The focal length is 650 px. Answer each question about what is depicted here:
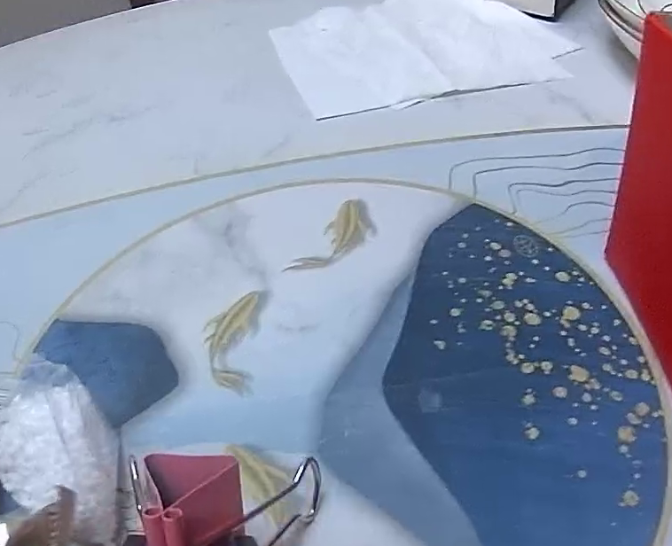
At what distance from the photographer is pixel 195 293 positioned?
0.270 meters

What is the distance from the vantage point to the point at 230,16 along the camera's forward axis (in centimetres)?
49.8

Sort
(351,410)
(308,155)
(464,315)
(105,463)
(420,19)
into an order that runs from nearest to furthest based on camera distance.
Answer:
(105,463), (351,410), (464,315), (308,155), (420,19)

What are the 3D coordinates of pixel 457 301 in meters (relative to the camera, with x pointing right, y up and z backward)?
(0.048, -0.010, -0.255)

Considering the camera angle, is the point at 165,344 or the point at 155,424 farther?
the point at 165,344

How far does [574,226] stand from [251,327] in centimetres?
15.1

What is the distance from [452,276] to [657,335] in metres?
0.086

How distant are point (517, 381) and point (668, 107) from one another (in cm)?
10.9

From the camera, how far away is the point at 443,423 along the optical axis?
0.707ft

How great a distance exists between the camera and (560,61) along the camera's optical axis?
0.402m

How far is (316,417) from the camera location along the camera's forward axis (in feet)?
0.722

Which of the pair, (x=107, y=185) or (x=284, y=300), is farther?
(x=107, y=185)

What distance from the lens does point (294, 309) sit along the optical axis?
258 mm

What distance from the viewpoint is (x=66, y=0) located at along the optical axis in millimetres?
1096

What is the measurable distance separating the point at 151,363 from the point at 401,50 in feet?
0.896

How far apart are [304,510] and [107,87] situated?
0.347 meters

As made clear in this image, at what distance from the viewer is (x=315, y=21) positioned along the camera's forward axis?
461 millimetres

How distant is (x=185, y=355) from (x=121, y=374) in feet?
0.086

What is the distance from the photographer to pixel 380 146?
0.338 meters

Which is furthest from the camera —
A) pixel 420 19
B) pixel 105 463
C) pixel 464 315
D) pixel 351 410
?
pixel 420 19

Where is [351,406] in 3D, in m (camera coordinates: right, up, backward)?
(0.006, -0.045, -0.223)

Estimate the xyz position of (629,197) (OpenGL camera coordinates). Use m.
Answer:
(0.114, 0.033, -0.238)

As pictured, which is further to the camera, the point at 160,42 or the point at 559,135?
the point at 160,42
